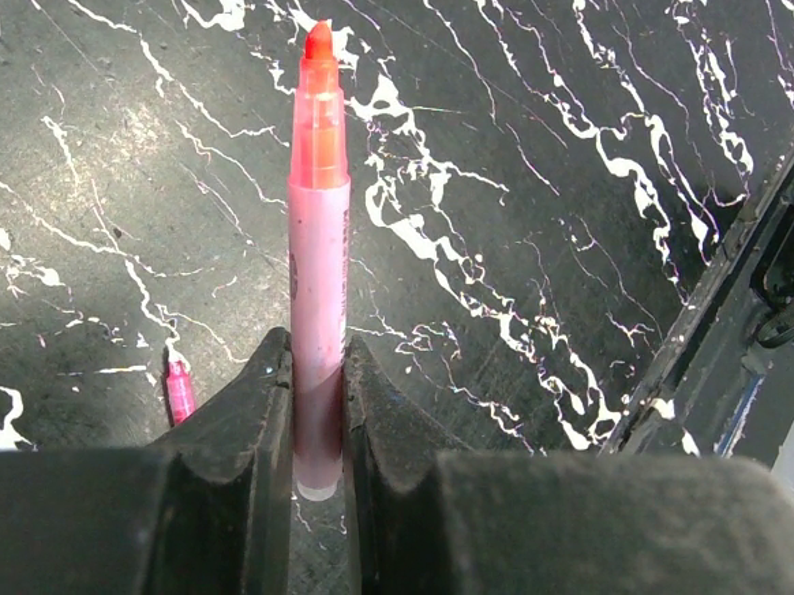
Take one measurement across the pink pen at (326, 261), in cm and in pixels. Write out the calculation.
Actual size ≈ 1.0 cm
Edge pixels: (289, 261), (347, 261)
Size in the image = 347 − 289 = 58 px
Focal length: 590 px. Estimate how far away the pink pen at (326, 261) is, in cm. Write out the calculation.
Depth = focal length × actual size / size in the image = 590 × 1.0 / 58 = 10.2 cm
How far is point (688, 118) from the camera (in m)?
0.401
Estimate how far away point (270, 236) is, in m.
0.261
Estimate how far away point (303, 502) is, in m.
0.263
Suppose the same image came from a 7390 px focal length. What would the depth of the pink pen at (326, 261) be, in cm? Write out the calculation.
Depth = focal length × actual size / size in the image = 7390 × 1.0 / 58 = 127.4 cm
